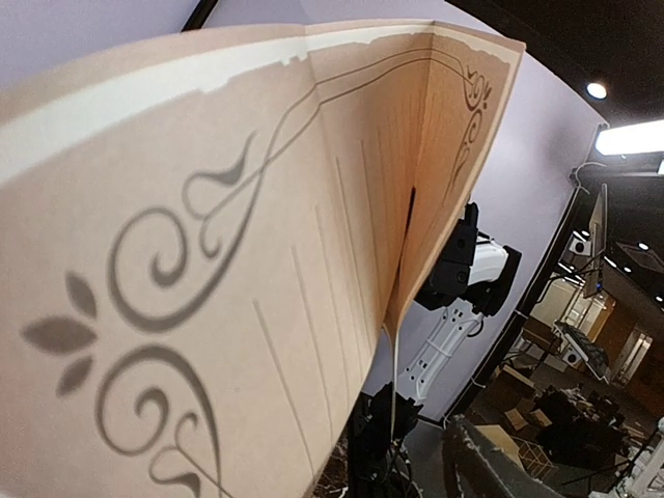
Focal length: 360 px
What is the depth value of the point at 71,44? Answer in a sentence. The point at 71,44 lies at roughly 41.9 centimeters from the camera.
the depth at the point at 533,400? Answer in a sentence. The point at 533,400 lies at roughly 301.6 centimeters from the camera.
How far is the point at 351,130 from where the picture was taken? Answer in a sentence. The point at 351,130 lies at roughly 8.6 centimeters from the camera.
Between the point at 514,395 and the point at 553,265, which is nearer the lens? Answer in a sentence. In the depth comparison of the point at 553,265 and the point at 514,395, the closer one is the point at 553,265.
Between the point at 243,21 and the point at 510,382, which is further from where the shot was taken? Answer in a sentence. Between the point at 510,382 and the point at 243,21, the one lying at greater depth is the point at 510,382.
